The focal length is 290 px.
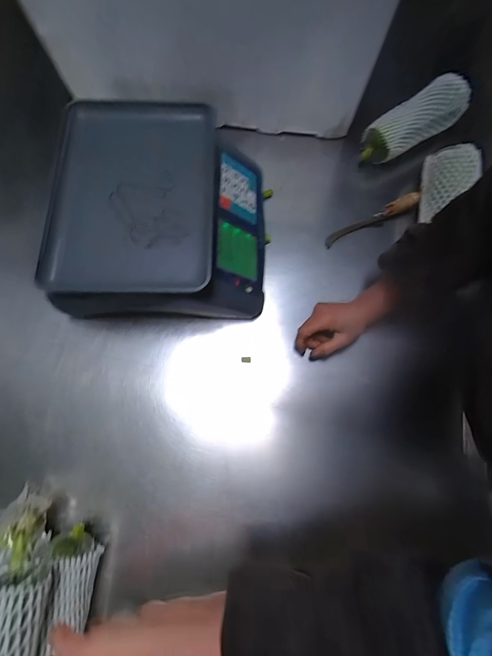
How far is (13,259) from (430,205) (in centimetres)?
80.0

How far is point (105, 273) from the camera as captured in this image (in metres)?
0.402

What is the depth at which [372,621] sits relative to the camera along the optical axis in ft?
0.760

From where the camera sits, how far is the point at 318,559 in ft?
0.915

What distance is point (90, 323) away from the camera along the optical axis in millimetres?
502

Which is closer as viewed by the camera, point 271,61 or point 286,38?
point 286,38

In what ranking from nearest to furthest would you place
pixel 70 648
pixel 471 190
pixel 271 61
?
pixel 70 648, pixel 471 190, pixel 271 61

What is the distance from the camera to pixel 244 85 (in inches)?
29.00

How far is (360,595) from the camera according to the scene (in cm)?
24.7

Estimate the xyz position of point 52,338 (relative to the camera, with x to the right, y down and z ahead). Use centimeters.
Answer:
(-34.1, 1.8, 50.4)

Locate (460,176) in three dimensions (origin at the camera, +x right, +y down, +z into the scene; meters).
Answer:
(0.385, -0.271, 0.513)

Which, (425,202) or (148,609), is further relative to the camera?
(425,202)

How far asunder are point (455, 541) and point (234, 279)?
0.503m

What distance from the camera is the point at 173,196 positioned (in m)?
0.441

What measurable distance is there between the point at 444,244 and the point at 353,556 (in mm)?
378

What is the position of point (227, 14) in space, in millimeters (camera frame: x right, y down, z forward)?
(-34, -568, 519)

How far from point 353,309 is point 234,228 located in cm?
24.6

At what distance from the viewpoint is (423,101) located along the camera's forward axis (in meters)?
0.588

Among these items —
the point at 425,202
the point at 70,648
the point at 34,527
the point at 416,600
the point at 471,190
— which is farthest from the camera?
the point at 425,202

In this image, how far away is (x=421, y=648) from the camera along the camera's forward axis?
207 mm

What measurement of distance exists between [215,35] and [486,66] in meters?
0.685

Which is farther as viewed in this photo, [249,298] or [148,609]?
[249,298]

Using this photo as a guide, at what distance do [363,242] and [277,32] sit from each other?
43.7 cm
